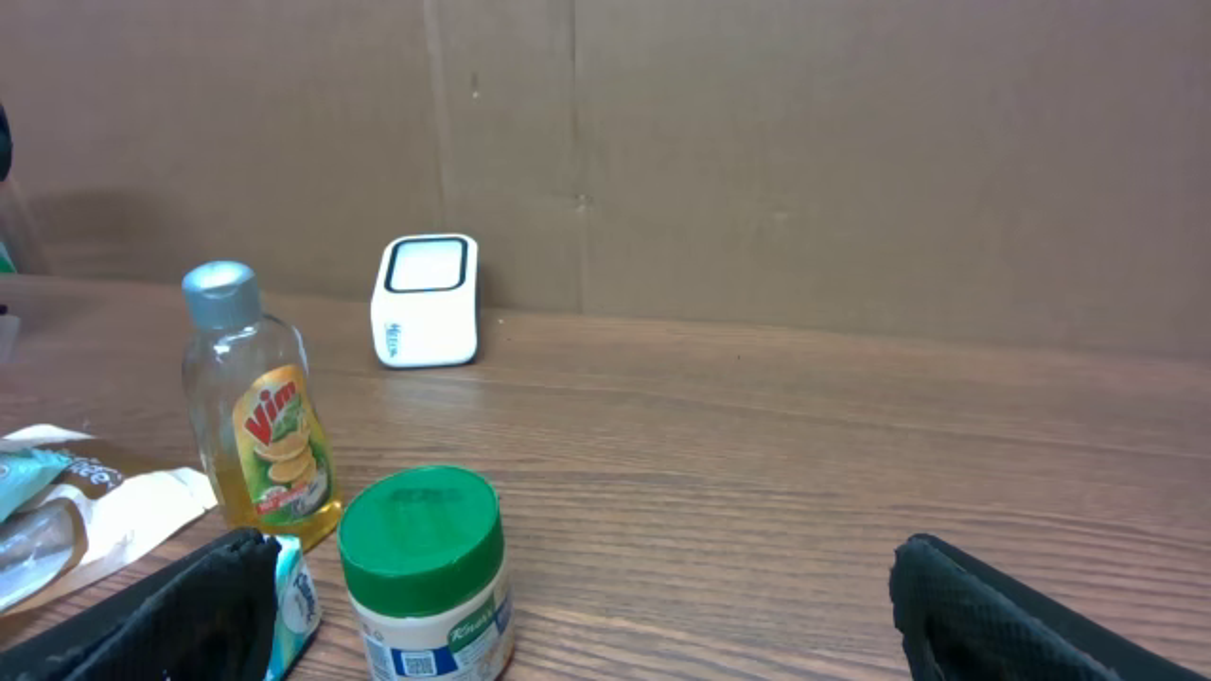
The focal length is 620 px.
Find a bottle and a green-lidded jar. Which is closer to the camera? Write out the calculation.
Bottle: at (262, 443), depth ≈ 31.2 cm
Green-lidded jar: at (422, 532), depth ≈ 24.6 cm
Depths: 24.6 < 31.2
Closer: green-lidded jar
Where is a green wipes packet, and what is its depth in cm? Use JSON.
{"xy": [299, 613], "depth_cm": 28.4}
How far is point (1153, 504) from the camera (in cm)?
37.1
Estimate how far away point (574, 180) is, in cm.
60.2
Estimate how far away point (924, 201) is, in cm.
53.5
